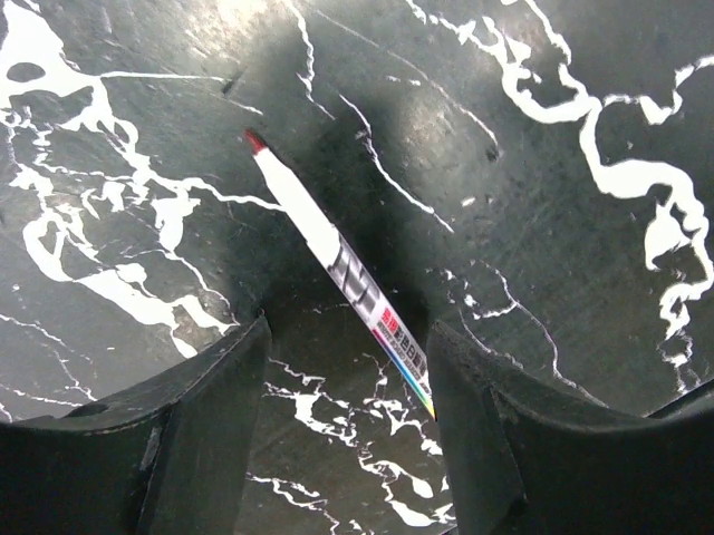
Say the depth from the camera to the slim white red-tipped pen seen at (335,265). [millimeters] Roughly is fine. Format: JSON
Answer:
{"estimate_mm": 133}
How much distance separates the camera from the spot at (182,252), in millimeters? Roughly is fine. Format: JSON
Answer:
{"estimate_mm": 135}
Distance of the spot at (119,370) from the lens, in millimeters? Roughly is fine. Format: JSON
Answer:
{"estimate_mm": 151}
